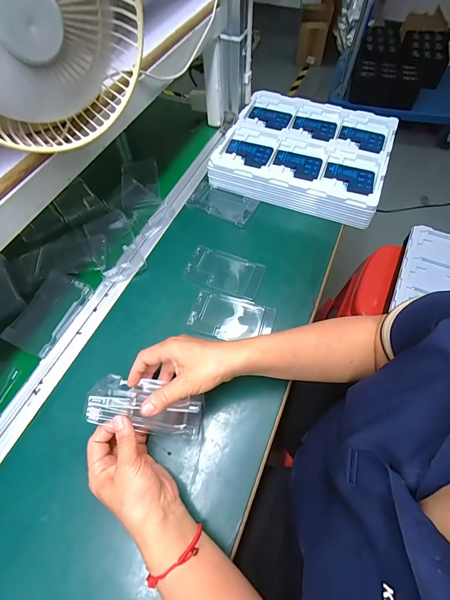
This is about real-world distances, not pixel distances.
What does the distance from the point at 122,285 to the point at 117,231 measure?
103 mm

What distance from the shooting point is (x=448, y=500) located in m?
0.197

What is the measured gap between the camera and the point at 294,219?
61.5 cm

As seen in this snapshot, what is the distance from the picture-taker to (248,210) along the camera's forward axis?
0.632 metres

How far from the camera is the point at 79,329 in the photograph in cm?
48.3

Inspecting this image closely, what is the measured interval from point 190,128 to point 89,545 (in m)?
0.834

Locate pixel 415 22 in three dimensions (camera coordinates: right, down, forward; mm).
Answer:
(1016, -1481, 1660)

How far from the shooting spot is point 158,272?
523mm

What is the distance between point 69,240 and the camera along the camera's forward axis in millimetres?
552

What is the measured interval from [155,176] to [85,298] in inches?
12.43

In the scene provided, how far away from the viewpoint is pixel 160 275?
521 mm

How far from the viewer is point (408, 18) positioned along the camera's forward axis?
1.696 meters

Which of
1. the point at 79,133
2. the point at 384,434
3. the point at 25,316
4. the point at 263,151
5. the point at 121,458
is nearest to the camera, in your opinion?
the point at 384,434

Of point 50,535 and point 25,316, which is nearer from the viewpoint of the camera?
point 50,535

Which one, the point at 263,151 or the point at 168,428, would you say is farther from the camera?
the point at 263,151

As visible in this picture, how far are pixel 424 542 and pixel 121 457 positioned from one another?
25.2 centimetres

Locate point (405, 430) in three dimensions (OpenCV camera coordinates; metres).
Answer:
(0.133, 0.097, 0.230)

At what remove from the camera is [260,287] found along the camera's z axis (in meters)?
0.513

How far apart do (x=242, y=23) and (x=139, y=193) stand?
0.375 m

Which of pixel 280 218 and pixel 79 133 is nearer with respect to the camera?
pixel 79 133

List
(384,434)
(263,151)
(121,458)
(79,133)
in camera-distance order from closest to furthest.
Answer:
1. (384,434)
2. (121,458)
3. (79,133)
4. (263,151)

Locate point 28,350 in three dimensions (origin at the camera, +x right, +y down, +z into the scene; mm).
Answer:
(-284, 73, 448)

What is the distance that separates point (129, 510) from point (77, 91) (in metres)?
0.428
